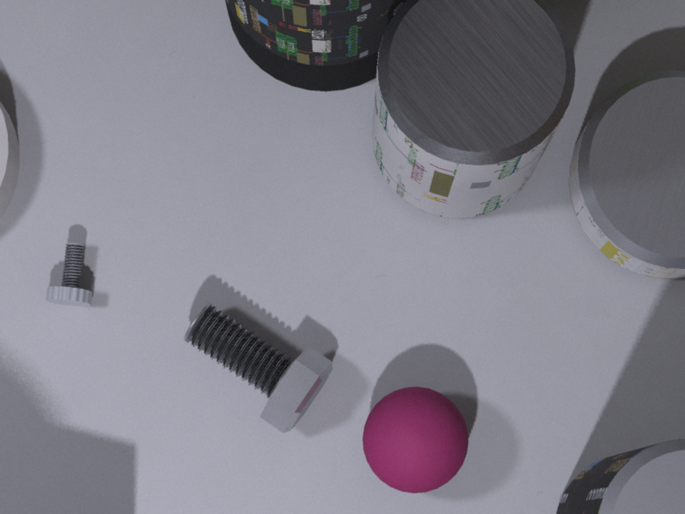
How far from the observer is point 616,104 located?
2.174 ft

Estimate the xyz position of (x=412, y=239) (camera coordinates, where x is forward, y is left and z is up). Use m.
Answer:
(0.688, -0.031, 0.008)

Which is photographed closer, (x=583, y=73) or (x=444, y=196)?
(x=444, y=196)

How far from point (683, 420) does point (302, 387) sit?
0.542 feet

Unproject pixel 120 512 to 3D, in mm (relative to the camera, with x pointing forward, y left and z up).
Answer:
(669, 94, -108)

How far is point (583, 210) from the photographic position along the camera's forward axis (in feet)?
2.191

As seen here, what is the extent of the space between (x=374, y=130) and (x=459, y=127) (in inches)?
3.33

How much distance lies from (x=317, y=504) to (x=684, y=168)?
0.208 m

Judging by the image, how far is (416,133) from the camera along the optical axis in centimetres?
58.5

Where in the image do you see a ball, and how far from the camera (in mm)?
[415, 440], 630 mm

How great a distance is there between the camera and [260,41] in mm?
657

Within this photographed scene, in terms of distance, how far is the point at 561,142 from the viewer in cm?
69.6

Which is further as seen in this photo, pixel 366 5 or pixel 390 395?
pixel 390 395

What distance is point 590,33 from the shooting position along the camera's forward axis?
2.311ft

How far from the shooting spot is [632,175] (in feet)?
2.157

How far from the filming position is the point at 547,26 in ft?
1.937

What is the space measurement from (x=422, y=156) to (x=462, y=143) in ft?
0.066

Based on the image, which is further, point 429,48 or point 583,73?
point 583,73
